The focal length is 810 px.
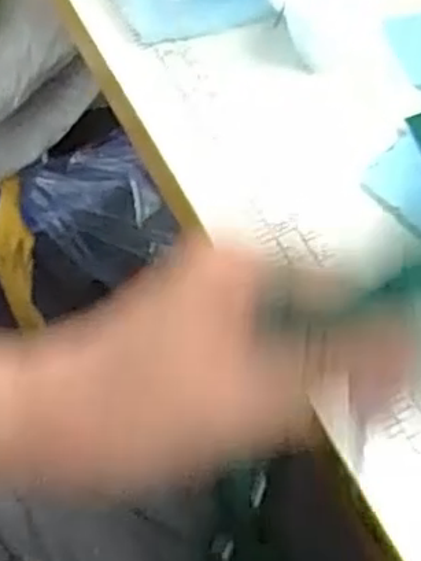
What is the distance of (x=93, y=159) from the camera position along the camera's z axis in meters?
0.634

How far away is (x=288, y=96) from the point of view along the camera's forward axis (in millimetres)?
346

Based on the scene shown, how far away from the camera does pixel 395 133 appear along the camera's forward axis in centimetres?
32.7

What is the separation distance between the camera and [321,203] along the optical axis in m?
0.330

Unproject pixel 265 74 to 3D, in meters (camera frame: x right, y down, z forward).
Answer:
(0.024, -0.091, 0.351)

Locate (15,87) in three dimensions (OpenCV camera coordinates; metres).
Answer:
(-0.138, -0.138, 0.580)

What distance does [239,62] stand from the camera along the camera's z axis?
355 millimetres

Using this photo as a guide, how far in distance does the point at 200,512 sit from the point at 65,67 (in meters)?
0.355

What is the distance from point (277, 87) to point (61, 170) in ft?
1.057

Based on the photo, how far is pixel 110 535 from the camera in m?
0.421

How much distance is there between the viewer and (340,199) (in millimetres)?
328

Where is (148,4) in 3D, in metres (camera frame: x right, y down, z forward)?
(-0.027, -0.122, 0.353)

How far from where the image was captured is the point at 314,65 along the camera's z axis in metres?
0.350

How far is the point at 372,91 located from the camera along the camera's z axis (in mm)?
344

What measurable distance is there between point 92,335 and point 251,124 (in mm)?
144
